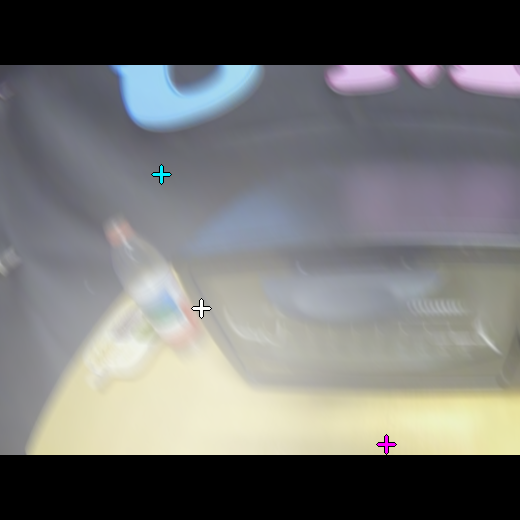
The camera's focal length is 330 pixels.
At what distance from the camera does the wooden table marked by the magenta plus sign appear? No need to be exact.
22 centimetres.
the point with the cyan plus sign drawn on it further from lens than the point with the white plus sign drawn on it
Yes.
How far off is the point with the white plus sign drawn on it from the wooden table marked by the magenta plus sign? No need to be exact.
20 centimetres.
